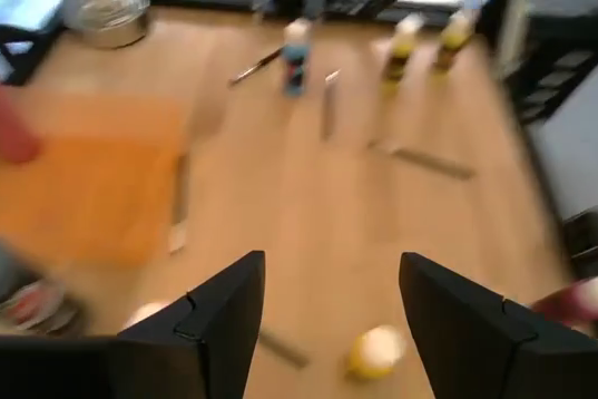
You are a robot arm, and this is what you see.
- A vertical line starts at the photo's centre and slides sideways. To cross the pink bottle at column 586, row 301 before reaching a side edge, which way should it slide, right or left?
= right
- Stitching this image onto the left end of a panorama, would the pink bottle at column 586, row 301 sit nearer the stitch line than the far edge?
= yes
